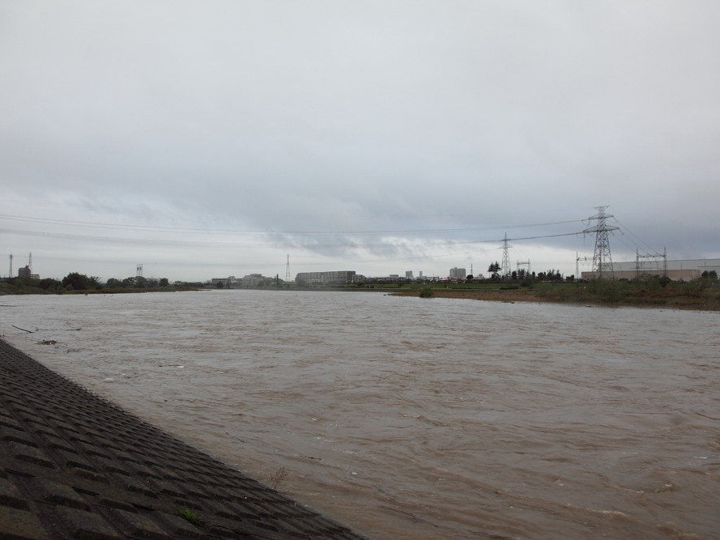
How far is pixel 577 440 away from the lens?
788 cm

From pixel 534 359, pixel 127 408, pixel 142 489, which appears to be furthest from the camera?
pixel 534 359

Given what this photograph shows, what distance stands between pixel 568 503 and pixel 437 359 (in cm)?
1050

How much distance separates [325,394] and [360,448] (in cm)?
349

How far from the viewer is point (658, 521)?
17.1 ft

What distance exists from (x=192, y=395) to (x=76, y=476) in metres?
7.53

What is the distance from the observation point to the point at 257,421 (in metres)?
8.46

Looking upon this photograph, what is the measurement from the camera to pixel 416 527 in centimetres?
486

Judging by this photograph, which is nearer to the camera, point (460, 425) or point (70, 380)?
point (460, 425)

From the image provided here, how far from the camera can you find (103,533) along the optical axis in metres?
2.30

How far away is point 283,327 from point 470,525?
2246 cm

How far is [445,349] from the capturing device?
18.5 meters

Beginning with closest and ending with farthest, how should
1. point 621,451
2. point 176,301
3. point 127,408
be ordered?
point 621,451 < point 127,408 < point 176,301

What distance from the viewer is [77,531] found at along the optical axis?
2.26 metres

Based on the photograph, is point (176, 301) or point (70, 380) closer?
point (70, 380)

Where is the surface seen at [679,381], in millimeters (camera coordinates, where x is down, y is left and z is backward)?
(3184, -9043, -12918)

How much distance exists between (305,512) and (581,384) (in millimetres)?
10128

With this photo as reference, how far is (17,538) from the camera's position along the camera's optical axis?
1.98 metres

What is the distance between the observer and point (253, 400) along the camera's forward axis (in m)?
9.96

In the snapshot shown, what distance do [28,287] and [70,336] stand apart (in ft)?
228

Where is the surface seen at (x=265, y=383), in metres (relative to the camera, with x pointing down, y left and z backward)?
(2.99, 2.49, -11.64)

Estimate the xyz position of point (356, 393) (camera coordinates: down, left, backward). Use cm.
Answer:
(298, 9, -1072)

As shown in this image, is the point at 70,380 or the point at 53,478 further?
the point at 70,380
